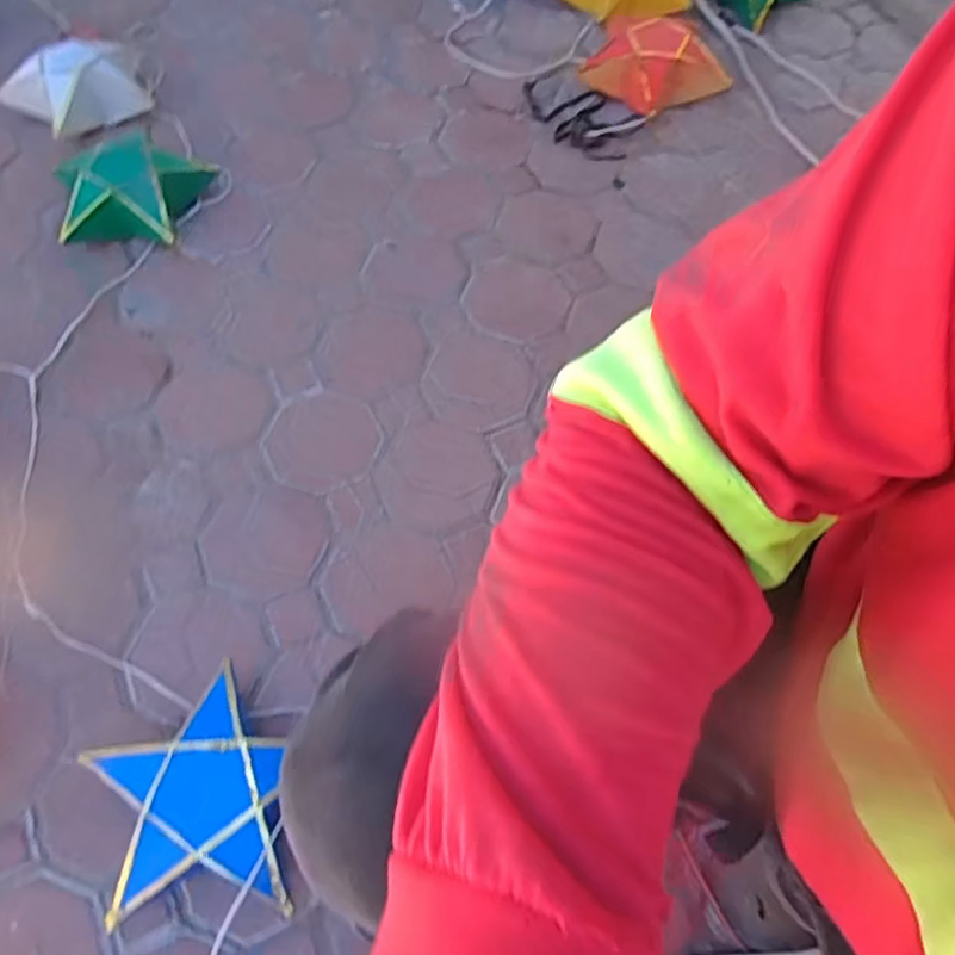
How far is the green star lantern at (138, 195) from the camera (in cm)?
103.9
